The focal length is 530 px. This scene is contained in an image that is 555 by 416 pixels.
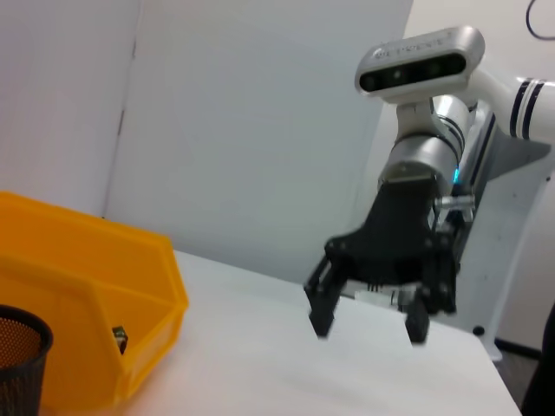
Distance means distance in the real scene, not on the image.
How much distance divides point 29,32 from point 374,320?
559mm

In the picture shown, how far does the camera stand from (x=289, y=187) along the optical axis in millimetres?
858

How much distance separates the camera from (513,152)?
1917 mm

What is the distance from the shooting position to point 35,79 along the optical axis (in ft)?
1.92

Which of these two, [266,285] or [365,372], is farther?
[266,285]

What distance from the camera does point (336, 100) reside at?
82.7 cm

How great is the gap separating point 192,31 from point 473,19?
80.37 inches

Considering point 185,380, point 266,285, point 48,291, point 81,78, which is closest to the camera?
point 48,291

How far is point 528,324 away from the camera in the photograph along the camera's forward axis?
2.86 meters

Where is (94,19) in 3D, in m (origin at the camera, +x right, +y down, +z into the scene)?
(-0.227, -0.245, 0.682)

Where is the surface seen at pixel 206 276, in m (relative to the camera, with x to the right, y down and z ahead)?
(-0.094, 0.096, 0.765)

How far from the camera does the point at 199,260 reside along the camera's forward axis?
0.83m

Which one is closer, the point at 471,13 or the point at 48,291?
the point at 48,291

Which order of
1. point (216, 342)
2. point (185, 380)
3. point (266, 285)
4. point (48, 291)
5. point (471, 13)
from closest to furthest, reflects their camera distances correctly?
point (48, 291), point (185, 380), point (216, 342), point (266, 285), point (471, 13)

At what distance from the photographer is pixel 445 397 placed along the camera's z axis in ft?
1.91

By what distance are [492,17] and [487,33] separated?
0.07 m

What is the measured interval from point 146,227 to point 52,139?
26.8 centimetres

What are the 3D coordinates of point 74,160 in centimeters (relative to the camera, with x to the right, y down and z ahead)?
(-27.2, -6.9, 73.4)

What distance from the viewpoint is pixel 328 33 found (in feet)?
2.64

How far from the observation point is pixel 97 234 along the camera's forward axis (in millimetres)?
503

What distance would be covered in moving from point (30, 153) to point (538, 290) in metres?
2.82

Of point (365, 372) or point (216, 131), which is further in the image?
point (216, 131)

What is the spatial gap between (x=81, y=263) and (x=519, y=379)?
2672mm
